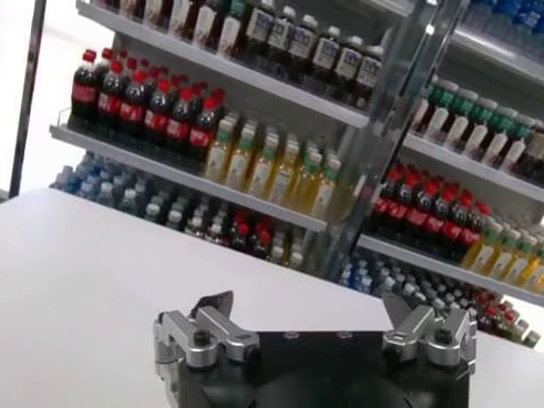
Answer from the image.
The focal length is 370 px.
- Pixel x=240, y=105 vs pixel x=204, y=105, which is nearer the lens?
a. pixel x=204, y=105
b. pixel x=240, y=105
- a.
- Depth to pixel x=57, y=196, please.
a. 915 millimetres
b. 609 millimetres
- b.
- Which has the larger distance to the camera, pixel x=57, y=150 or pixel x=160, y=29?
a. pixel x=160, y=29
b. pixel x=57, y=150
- b.
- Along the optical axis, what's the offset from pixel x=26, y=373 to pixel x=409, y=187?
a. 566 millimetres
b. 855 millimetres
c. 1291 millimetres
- b.
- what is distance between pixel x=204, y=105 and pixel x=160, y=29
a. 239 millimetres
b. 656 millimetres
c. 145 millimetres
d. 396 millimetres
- a.
